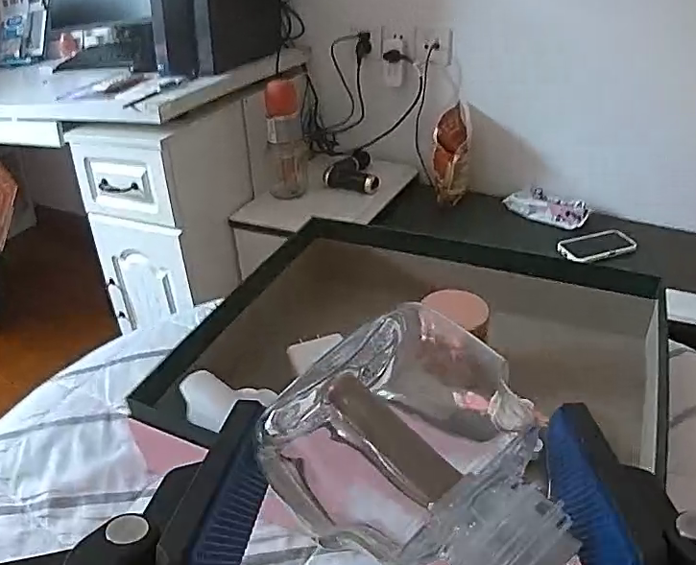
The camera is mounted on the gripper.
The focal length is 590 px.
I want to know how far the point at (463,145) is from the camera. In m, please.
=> 1.270 m
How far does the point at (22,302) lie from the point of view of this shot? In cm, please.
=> 180.6 cm
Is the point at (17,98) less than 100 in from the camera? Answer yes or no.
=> yes
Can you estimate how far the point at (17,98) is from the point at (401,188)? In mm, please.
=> 981 mm
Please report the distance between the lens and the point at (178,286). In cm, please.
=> 121.5 cm
